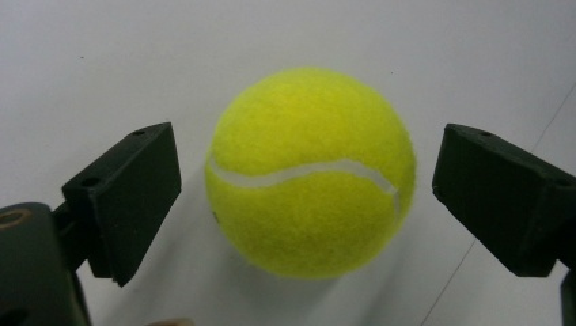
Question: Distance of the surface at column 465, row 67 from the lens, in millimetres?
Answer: 159 mm

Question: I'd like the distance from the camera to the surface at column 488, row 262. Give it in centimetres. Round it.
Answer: 14 cm

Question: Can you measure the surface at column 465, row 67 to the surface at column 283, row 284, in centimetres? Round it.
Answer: 15 cm

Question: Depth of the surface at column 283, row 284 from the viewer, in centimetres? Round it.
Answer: 12 cm

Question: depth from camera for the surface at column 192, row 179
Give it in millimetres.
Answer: 122 mm

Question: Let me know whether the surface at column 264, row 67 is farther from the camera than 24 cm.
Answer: nope

